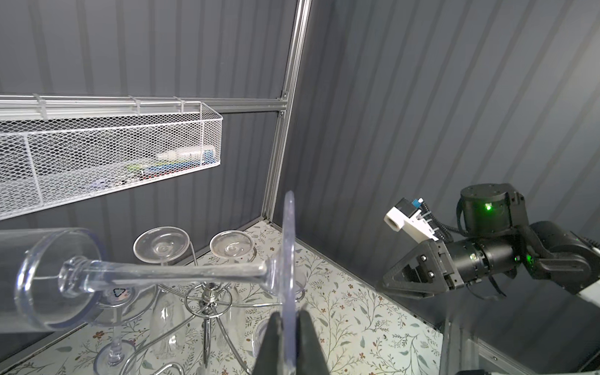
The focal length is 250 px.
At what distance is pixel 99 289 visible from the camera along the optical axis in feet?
0.390

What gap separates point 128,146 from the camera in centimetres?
43.3

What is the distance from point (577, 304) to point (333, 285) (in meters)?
0.592

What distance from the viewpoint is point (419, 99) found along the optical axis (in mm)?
696

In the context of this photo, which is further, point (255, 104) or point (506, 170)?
point (255, 104)

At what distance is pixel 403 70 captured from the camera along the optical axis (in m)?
0.698

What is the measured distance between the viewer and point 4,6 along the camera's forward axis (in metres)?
0.315

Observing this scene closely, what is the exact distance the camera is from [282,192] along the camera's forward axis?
3.427 ft

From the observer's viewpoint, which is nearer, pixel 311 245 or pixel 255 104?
pixel 255 104

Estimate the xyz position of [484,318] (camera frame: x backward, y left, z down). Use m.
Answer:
(-0.754, -0.534, 0.355)

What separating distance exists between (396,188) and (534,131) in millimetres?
331

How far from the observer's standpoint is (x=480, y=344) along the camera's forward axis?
76.3cm

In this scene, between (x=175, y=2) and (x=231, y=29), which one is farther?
(x=231, y=29)

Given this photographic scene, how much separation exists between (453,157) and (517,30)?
284 mm

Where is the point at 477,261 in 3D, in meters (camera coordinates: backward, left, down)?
(-0.382, -0.262, 0.102)

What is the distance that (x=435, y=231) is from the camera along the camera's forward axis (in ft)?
1.392

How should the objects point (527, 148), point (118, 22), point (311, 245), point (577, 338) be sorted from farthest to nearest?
point (311, 245), point (577, 338), point (527, 148), point (118, 22)

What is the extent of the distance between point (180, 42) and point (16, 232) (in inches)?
21.07

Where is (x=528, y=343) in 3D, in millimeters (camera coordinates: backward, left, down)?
(-712, -621, 396)

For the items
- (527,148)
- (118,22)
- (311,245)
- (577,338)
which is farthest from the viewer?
(311,245)

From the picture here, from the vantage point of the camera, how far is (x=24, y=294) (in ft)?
0.324

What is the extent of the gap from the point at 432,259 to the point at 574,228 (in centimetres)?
51.1

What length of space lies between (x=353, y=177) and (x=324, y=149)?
0.445 feet
